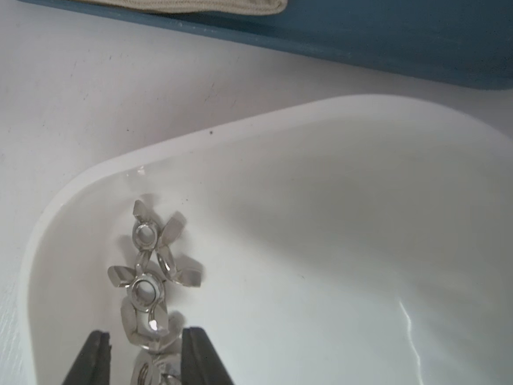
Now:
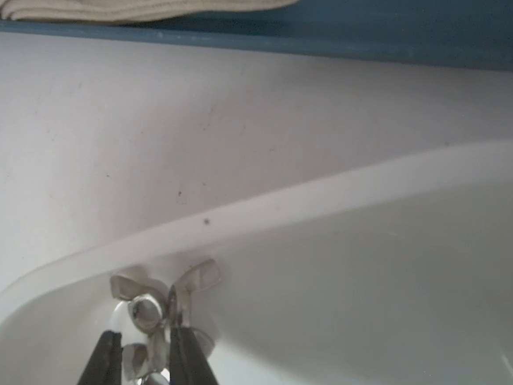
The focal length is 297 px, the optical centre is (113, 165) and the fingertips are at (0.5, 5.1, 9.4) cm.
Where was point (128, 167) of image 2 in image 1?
[144, 124]
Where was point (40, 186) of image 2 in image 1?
[70, 135]
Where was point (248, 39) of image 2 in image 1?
[244, 35]
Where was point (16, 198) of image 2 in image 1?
[49, 143]
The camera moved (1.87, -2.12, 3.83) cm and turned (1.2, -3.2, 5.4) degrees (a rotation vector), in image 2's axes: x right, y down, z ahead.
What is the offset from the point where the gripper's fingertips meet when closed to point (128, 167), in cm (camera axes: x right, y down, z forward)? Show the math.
Match in image 1: (144, 124)
Lens distortion: small, but non-square pixels can throw off triangulation
Depth ≈ 13.3 cm
Right of the camera = (x - centre x) × depth / focal length = (128 - 113) × 13.3 / 297 = 0.7 cm
Down from the camera = (y - centre y) × depth / focal length = (167 - 165) × 13.3 / 297 = 0.1 cm
From the fingertips = (right, down, depth) - fingertips = (0.7, 0.1, 13.3) - (0.5, 5.1, 9.4) = (0.2, -5.0, 3.9) cm
Would the fingertips close on that exact spot? no
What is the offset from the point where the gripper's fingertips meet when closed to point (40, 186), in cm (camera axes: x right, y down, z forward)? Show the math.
Match in image 1: (70, 135)
Lens distortion: small
With the camera's turn undone = (70, 135) rotated by (-1.2, 3.2, -5.4) degrees = (85, 145)
Parallax in x = 85 - 40 = 45 px
Pixels from centre = 85 - 113 = -28 px
Depth = (focal length × move right - pixels from centre × move ahead) / parallax = (297 × 1.87 - (-28) × 3.83) / 45 = (555.39 - (-107.24)) / 45 = 662.63 / 45 = 14.7 cm
Right of the camera = (x - centre x) × depth / focal length = (40 - 113) × 14.7 / 297 = -3.6 cm
Down from the camera = (y - centre y) × depth / focal length = (186 - 165) × 14.7 / 297 = 1.0 cm
From the fingertips = (right, down, depth) - fingertips = (-3.6, 1.0, 14.7) - (0.5, 5.1, 9.4) = (-4.1, -4.1, 5.3) cm
Would the fingertips close on that exact spot? no
